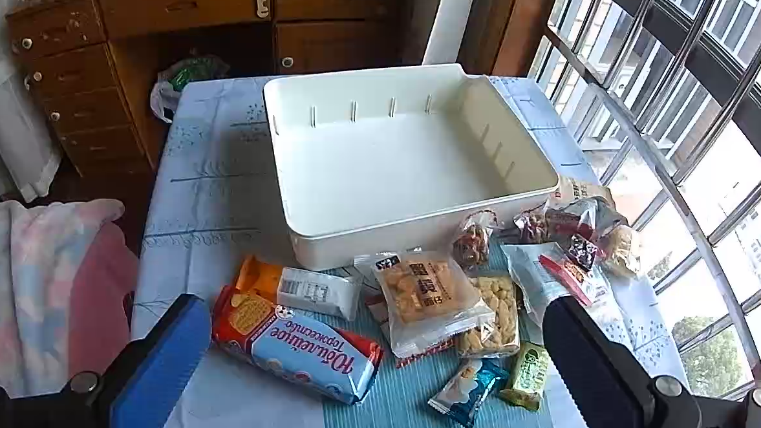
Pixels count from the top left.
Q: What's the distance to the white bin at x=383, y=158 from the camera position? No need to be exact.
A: 55 centimetres
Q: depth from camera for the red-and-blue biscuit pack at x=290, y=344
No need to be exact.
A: 34 centimetres
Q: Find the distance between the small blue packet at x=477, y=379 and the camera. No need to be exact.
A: 35 centimetres
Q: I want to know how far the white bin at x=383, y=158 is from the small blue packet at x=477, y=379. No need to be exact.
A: 32 centimetres
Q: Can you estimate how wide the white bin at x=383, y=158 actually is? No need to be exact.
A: 33 centimetres
